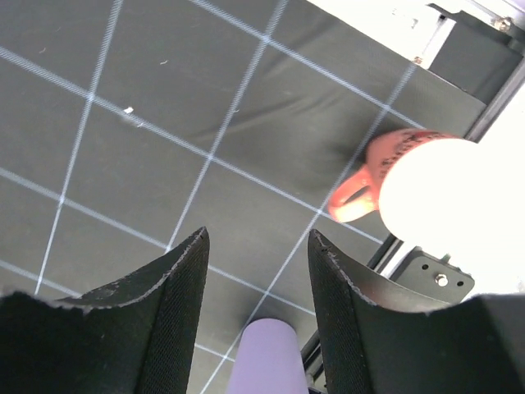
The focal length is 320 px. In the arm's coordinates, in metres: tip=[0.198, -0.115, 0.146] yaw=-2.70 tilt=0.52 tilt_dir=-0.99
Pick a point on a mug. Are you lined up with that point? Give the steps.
Mug: at (385, 149)
Spot straight below the gripper: (273, 161)
Error right in the picture ~ 0.078 m
Error up in the picture ~ 0.024 m
Picture right, in the arm's axes = (cos(yaw), sin(yaw)) = (cos(-2.70), sin(-2.70)) = (-0.904, -0.427)
Picture up, in the arm's axes = (-sin(yaw), cos(yaw)) = (0.427, -0.904)
Move = error right * picture right + error up * picture up = 0.078 * (-0.904, -0.427) + 0.024 * (0.427, -0.904) = (-0.060, -0.055) m
Goal = tip + move = (0.198, -0.115) + (-0.060, -0.055) = (0.138, -0.170) m
Distance to move = sqrt((-0.060)**2 + (-0.055)**2) = 0.081 m
Lined up (within 0.02 m)? 0.081 >= 0.02, so no
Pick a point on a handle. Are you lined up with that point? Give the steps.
Handle: at (362, 205)
Spot straight below the gripper: (273, 161)
Error right in the picture ~ 0.064 m
Error up in the picture ~ -0.012 m
Picture right, in the arm's axes = (cos(yaw), sin(yaw)) = (cos(-2.70), sin(-2.70)) = (-0.904, -0.427)
Picture up, in the arm's axes = (-sin(yaw), cos(yaw)) = (0.427, -0.904)
Move = error right * picture right + error up * picture up = 0.064 * (-0.904, -0.427) + (-0.012) * (0.427, -0.904) = (-0.063, -0.016) m
Goal = tip + move = (0.198, -0.115) + (-0.063, -0.016) = (0.135, -0.131) m
Distance to move = sqrt((-0.063)**2 + (-0.016)**2) = 0.065 m
Lined up (within 0.02 m)? 0.065 >= 0.02, so no
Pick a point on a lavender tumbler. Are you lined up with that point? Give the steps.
Lavender tumbler: at (268, 363)
Spot straight below the gripper: (273, 161)
Error right in the picture ~ 0.002 m
Error up in the picture ~ -0.170 m
Picture right, in the arm's axes = (cos(yaw), sin(yaw)) = (cos(-2.70), sin(-2.70)) = (-0.904, -0.427)
Picture up, in the arm's axes = (-sin(yaw), cos(yaw)) = (0.427, -0.904)
Move = error right * picture right + error up * picture up = 0.002 * (-0.904, -0.427) + (-0.170) * (0.427, -0.904) = (-0.074, 0.153) m
Goal = tip + move = (0.198, -0.115) + (-0.074, 0.153) = (0.124, 0.038) m
Distance to move = sqrt((-0.074)**2 + 0.153**2) = 0.170 m
Lined up (within 0.02 m)? 0.170 >= 0.02, so no
